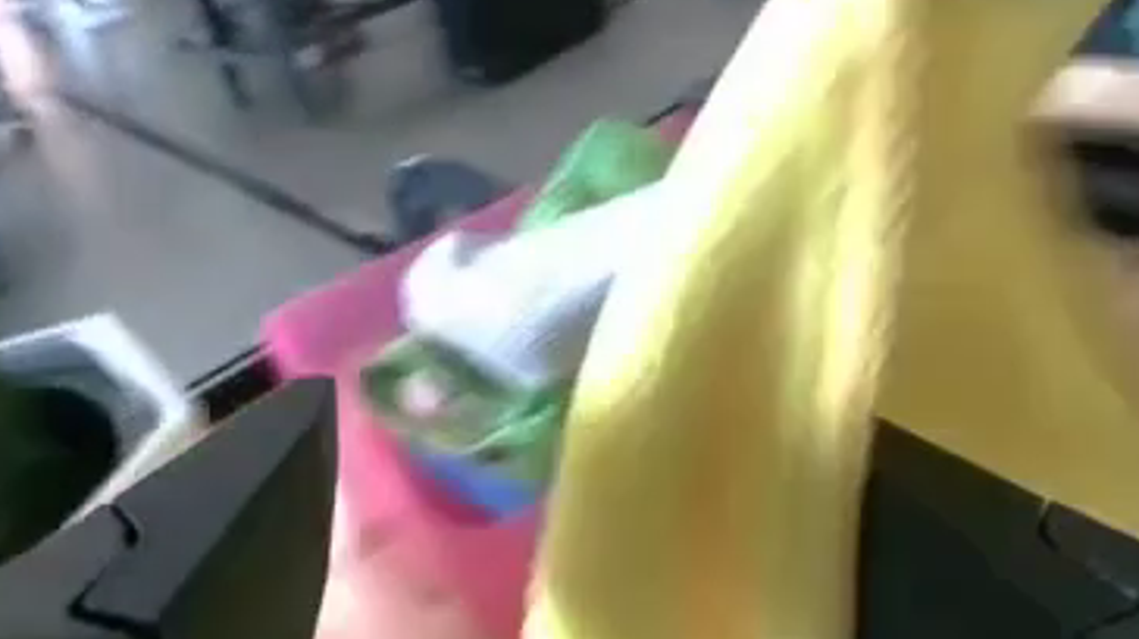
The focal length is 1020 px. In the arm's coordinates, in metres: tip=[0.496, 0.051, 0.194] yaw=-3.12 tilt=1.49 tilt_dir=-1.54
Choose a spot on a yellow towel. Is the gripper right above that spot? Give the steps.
Yellow towel: at (868, 283)
Going straight down, the gripper lands: below the picture
Error right in the picture ~ 0.028 m
Error up in the picture ~ -0.018 m, ignoring height (the point only appears above the landing spot because of the viewpoint)
Picture right, in the arm's axes = (cos(yaw), sin(yaw)) = (cos(-3.12), sin(-3.12)) = (-1.000, -0.022)
Picture up, in the arm's axes = (-sin(yaw), cos(yaw)) = (0.022, -1.000)
Move = error right * picture right + error up * picture up = 0.028 * (-1.000, -0.022) + (-0.018) * (0.022, -1.000) = (-0.028, 0.017) m
Target = tip + move = (0.496, 0.051) + (-0.028, 0.017) = (0.468, 0.068) m
Length of the move = sqrt((-0.028)**2 + 0.017**2) = 0.033 m
Lined up (within 0.02 m)? 0.033 >= 0.02, so no
